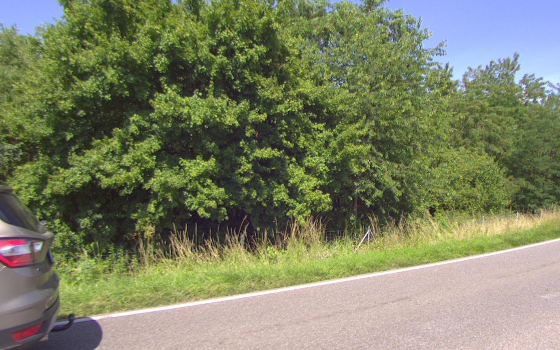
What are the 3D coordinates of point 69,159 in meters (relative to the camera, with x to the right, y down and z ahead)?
(-4.82, -0.33, 9.37)

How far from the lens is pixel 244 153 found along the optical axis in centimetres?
1084

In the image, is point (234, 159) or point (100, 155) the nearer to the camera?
point (100, 155)

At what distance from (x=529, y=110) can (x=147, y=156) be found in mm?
41841

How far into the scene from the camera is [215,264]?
9.16m

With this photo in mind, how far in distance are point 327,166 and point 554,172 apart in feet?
106

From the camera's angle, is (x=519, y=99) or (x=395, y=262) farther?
(x=519, y=99)

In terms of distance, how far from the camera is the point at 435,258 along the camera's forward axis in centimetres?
943

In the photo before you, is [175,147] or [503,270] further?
[175,147]

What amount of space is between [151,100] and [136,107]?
125 cm

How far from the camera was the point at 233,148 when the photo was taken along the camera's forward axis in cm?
1063

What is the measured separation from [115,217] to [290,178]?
5.53 metres

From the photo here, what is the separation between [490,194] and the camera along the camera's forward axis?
1270 inches

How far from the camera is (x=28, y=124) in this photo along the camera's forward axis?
10.1 m

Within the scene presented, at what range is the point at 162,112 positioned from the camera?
367 inches

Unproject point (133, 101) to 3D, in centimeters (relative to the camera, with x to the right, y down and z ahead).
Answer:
(-432, -207, 1205)

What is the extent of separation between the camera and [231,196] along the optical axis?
35.8 ft

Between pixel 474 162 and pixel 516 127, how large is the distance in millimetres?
9712

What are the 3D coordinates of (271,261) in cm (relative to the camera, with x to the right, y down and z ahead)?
(-19, 201, 955)

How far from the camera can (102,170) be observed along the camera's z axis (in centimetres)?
972

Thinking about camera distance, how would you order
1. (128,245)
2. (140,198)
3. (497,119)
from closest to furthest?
1. (140,198)
2. (128,245)
3. (497,119)

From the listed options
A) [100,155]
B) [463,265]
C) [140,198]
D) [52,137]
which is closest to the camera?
[463,265]

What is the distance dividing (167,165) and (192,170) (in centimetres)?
96
